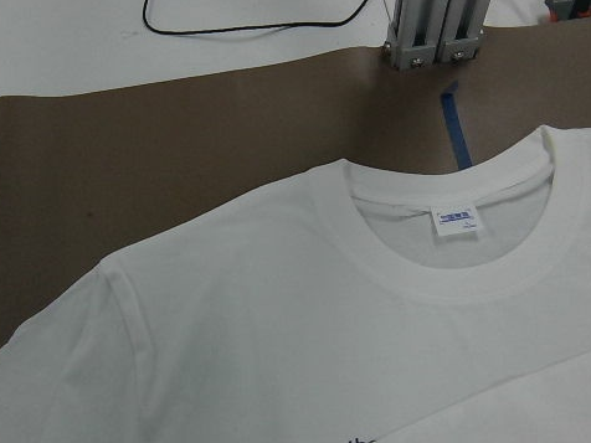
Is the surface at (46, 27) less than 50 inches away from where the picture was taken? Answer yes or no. yes
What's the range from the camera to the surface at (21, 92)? Close to 592 millimetres.
